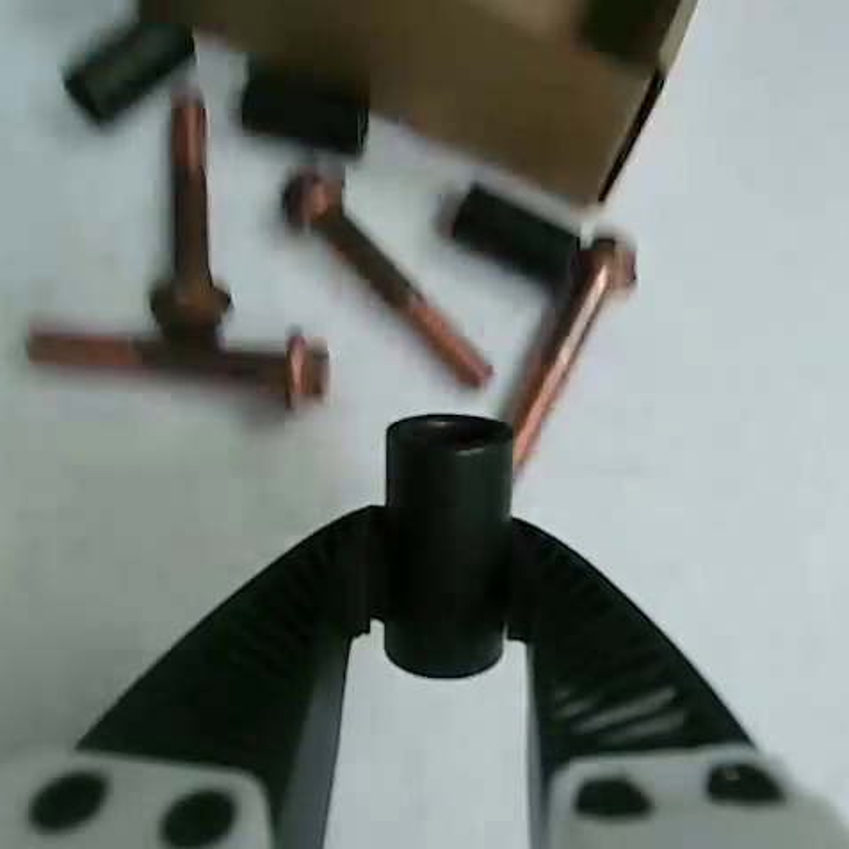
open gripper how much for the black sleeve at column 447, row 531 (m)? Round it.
0.02
